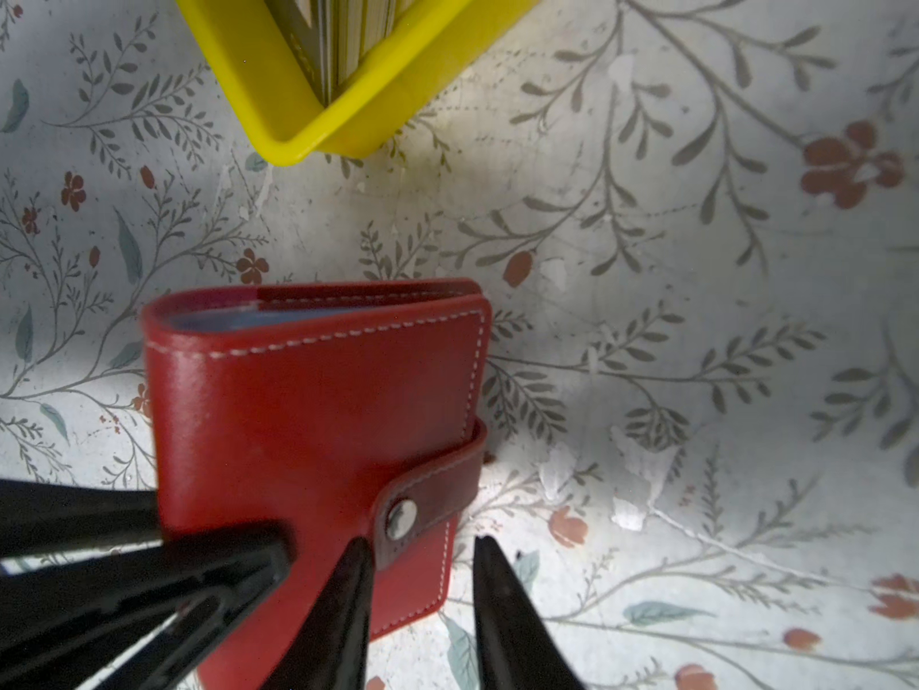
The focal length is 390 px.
Current distance from fingertips to the red card holder at (312,386)? In cm, please.
5.2cm.
What lateral offset do the fingertips have to make up to be aligned with the yellow tray at (442,34)? In cm, please.
Right: 0.2cm.
If we only count the gripper's forward direction, how far is the yellow tray at (442,34) from the fingertips? In cm, please.
3.7cm.
